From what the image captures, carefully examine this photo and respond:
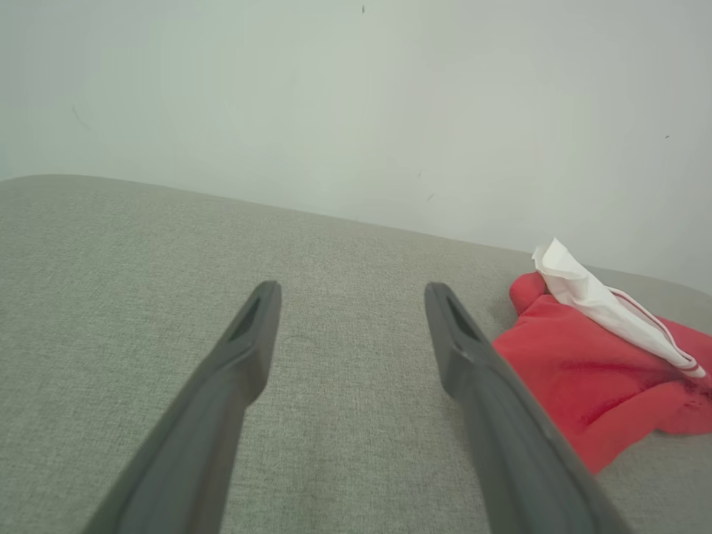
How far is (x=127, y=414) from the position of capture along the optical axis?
0.176 meters

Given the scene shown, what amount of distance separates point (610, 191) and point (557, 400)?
24.26 inches

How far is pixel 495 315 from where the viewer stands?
32.3cm

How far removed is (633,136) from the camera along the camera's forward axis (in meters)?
0.637

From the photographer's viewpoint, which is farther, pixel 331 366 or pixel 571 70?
pixel 571 70

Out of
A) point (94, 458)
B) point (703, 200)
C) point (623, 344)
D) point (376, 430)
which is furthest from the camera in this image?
point (703, 200)

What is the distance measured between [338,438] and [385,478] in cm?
3.2

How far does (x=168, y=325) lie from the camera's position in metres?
0.228

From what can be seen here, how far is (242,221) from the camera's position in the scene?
1.255 ft

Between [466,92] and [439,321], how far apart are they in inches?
22.85

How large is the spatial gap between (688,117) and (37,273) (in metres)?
0.940

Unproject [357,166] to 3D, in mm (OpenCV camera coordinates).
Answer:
(2, -170, 614)

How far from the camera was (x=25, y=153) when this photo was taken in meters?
0.541

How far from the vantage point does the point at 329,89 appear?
55.2cm

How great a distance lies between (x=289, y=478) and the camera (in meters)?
0.171

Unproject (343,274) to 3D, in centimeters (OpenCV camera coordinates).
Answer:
(-1.1, 0.6, 32.5)

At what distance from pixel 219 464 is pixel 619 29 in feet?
2.496

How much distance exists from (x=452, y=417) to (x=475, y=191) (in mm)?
522

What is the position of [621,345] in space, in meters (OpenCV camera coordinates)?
(0.191, 0.057, 0.258)

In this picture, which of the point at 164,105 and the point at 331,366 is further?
the point at 164,105

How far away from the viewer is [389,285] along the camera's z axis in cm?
32.7

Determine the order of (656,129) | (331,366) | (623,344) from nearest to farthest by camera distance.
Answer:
(331,366) < (623,344) < (656,129)

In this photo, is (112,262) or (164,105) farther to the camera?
(164,105)
